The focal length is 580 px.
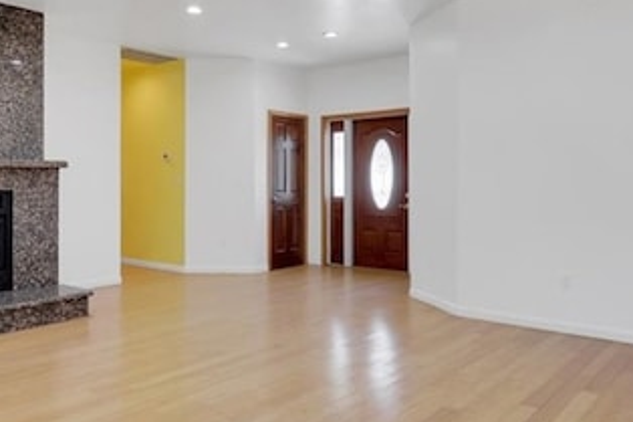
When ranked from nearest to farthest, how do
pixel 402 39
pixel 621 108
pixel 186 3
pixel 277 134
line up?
pixel 621 108 → pixel 186 3 → pixel 402 39 → pixel 277 134

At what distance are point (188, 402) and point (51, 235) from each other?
10.6ft

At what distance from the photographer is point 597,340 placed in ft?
15.0

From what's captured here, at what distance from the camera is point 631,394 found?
3462mm

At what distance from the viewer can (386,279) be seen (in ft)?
24.2

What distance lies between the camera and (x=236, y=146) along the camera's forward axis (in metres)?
7.83

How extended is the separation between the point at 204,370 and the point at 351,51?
490 centimetres

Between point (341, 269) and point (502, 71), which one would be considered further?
point (341, 269)

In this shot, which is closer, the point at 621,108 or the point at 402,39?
the point at 621,108

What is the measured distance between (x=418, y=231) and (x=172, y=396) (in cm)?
337

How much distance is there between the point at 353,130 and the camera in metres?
8.32

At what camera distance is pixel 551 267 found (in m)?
4.83

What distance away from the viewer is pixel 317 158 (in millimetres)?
8559

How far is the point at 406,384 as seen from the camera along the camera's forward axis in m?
3.57

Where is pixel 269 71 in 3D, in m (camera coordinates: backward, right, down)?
(-8.04, -0.67, -1.95)

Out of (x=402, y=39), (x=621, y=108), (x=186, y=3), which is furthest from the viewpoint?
(x=402, y=39)

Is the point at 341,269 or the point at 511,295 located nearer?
the point at 511,295

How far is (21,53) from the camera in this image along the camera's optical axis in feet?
18.4

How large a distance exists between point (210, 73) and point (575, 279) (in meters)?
5.23

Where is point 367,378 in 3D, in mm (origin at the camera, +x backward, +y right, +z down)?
(-3676, 314, 1026)

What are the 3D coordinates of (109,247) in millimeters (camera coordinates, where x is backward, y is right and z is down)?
(-6892, -2451, 415)

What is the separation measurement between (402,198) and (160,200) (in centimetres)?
337

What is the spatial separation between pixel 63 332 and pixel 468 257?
3.51m
